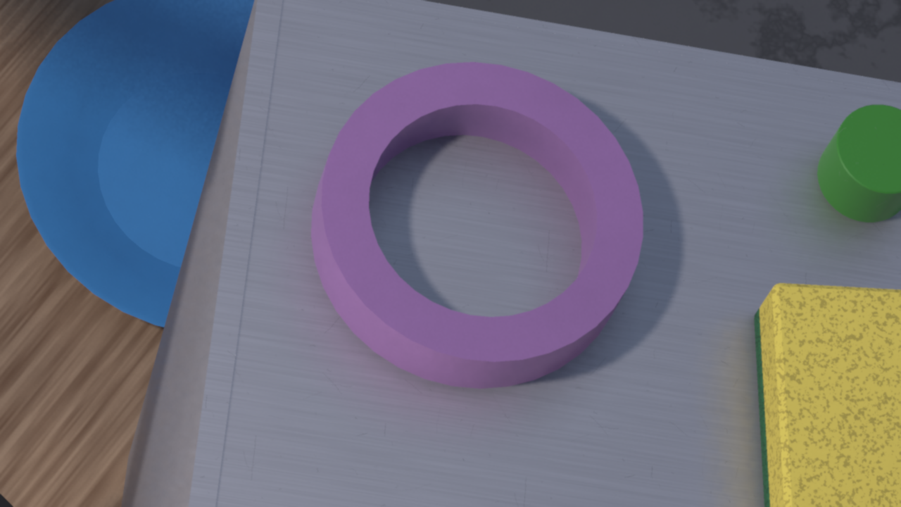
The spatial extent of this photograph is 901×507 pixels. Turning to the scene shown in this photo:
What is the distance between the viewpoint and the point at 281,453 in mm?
1137

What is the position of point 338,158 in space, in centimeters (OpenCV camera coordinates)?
(-3.6, -3.1, 115.5)

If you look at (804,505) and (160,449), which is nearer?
(804,505)

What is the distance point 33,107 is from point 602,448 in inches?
22.86

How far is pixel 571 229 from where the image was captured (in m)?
1.187

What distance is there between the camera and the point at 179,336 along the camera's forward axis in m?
1.352

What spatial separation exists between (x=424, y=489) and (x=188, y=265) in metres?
0.253

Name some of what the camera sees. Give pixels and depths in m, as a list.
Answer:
- cylinder (864, 165): 1.188 m

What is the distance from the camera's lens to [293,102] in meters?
1.187

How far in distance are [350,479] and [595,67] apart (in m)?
0.176

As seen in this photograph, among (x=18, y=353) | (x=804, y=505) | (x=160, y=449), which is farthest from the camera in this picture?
(x=18, y=353)

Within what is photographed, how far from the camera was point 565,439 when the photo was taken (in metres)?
1.156

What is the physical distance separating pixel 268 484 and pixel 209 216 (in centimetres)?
17.2

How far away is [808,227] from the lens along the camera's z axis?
120.3 centimetres

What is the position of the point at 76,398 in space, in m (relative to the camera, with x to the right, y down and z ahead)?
(-0.173, 0.067, 1.636)

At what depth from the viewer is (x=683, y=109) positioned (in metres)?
1.213

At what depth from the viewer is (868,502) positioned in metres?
1.138

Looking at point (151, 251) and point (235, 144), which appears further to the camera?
point (151, 251)
